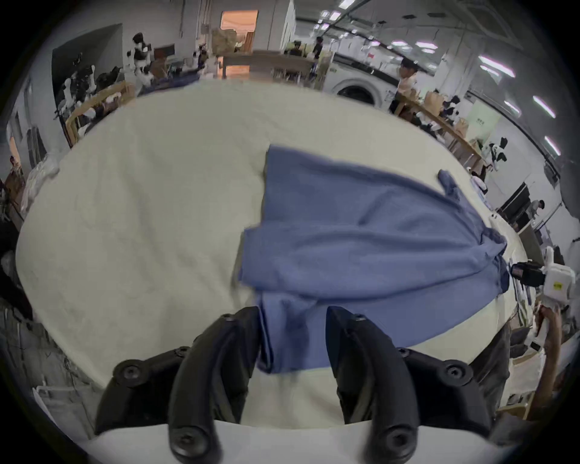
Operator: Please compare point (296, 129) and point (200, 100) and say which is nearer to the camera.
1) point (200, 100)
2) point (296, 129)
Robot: 2
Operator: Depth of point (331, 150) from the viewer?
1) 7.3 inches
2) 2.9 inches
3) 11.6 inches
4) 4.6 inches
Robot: 3
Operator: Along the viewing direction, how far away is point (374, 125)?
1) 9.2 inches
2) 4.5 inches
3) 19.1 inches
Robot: 3
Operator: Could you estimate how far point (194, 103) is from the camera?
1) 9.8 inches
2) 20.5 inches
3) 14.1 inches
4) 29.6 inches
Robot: 3
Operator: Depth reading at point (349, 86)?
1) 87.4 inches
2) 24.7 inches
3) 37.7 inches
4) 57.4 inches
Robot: 3
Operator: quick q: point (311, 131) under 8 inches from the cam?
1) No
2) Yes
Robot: 1
